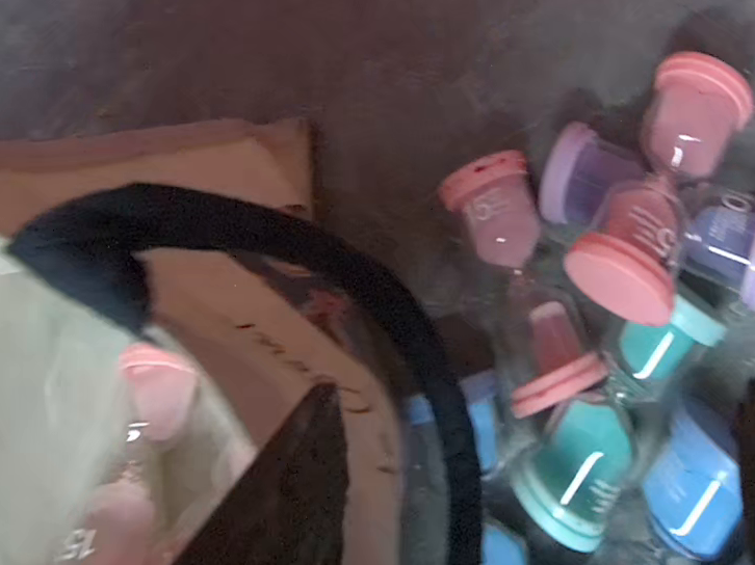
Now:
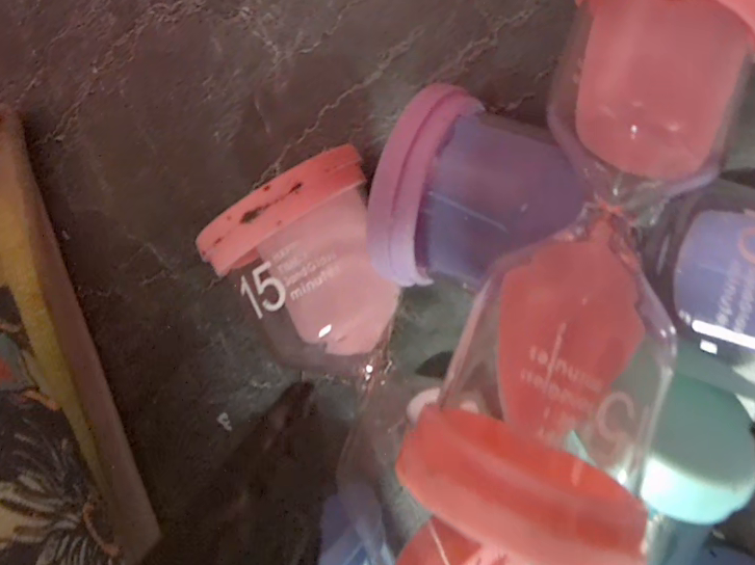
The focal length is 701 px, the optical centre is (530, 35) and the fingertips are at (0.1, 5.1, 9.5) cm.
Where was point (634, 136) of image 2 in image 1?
[678, 154]
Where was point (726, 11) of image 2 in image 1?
[727, 97]
